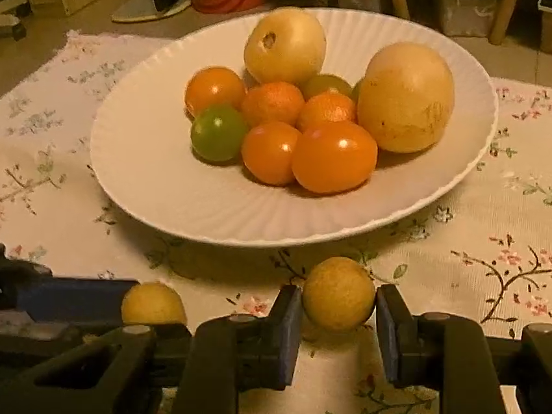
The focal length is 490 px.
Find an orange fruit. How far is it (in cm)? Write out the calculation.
Position in the image: (267, 150)
Edges: (264, 183), (273, 121)
Apparent size = sqrt((273 - 264)**2 + (183 - 121)**2) = 63 px
Actual size ~ 3.0 cm
Distance = focal length * actual size / apparent size = 490 * 3.0 / 63 = 23.3 cm
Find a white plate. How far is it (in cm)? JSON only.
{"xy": [145, 164], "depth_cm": 22.6}
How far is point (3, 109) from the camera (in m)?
0.34
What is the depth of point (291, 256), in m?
0.21
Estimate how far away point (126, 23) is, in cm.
132.3
